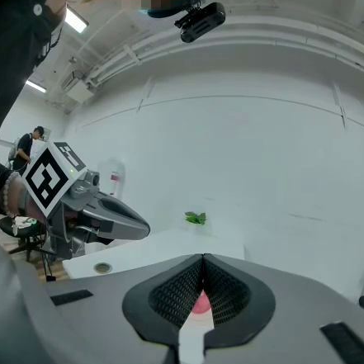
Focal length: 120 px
1. Could you estimate how far the spot at pixel x=245, y=152 is from the camera?
approximately 90.9 centimetres
2. Hey, which is nearer the camera, the spot at pixel x=187, y=89 or the spot at pixel x=276, y=115?
the spot at pixel x=276, y=115
3. Determine the distance from the spot at pixel x=221, y=206 to the spot at pixel x=187, y=89.
approximately 133.5 centimetres
4. How far off is the spot at pixel x=115, y=113 from whoever took this picture?
approximately 184.0 centimetres
5. Give me the direct distance from the spot at pixel x=257, y=198 to the spot at pixel x=115, y=113.
approximately 229.8 centimetres
6. How much distance separates the camera from the spot at pixel x=193, y=121?
approximately 116.7 centimetres
